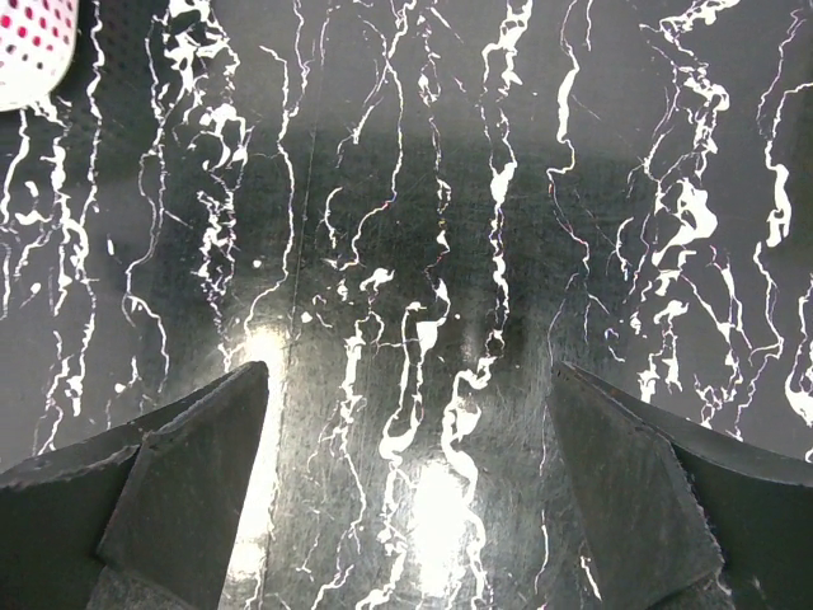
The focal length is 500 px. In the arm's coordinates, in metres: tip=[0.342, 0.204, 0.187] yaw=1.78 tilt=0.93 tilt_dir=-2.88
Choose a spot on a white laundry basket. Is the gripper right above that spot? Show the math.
White laundry basket: pixel (38, 28)
Going straight down, the gripper lands at: (428, 356)
Error right in the picture ≈ -0.224 m
Error up in the picture ≈ 0.194 m
Picture right, in the arm's axes = (cos(yaw), sin(yaw)) = (cos(1.78), sin(1.78)) = (-0.208, 0.978)
Picture up, in the arm's axes = (-sin(yaw), cos(yaw)) = (-0.978, -0.208)
Move = error right × picture right + error up × picture up = -0.224 × (-0.208, 0.978) + 0.194 × (-0.978, -0.208) = (-0.143, -0.259) m
Target = tip + move = (0.342, 0.204) + (-0.143, -0.259) = (0.199, -0.055) m
Length of the move = √((-0.143)² + (-0.259)²) = 0.296 m
Lined up (within 0.02 m)? 0.296 ≥ 0.02, so no
